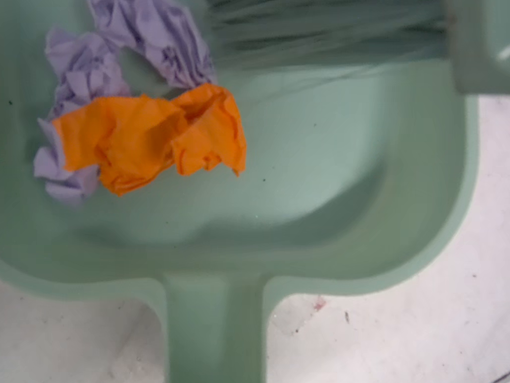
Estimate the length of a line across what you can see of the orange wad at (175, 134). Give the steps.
Physical span ≈ 4.8 cm
Edges: (64, 155), (241, 123)
Span in pixels = √((241 - 64)² + (155 - 123)²) = 180 px
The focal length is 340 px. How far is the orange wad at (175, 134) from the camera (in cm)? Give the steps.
Depth = focal length × physical span / span in pixels = 340 × 4.8 / 180 = 9.1 cm
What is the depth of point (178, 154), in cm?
8.7
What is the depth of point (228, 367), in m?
0.08
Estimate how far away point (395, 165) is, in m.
0.11
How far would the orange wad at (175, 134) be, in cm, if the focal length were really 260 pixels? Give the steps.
Depth = focal length × physical span / span in pixels = 260 × 4.8 / 180 = 6.9 cm
